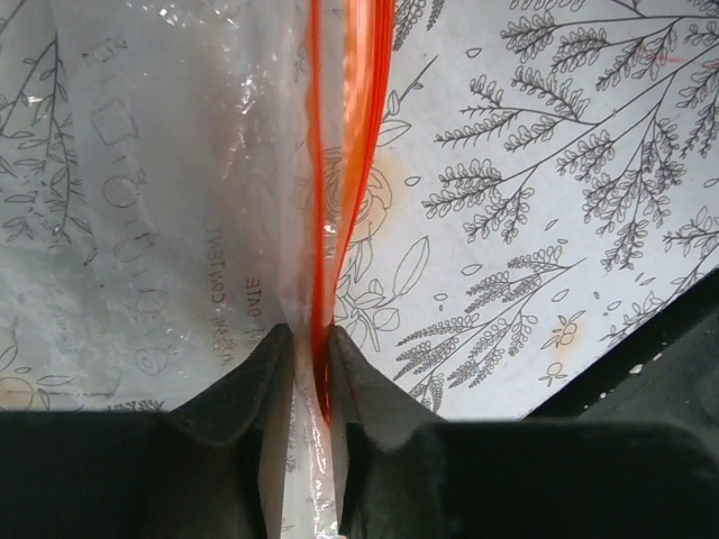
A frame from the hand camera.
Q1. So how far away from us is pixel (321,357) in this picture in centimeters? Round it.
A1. 15 centimetres.

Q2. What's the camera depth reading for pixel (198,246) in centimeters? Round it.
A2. 13 centimetres.

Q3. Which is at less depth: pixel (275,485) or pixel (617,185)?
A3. Pixel (275,485).

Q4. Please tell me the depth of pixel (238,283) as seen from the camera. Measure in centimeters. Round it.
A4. 14 centimetres.

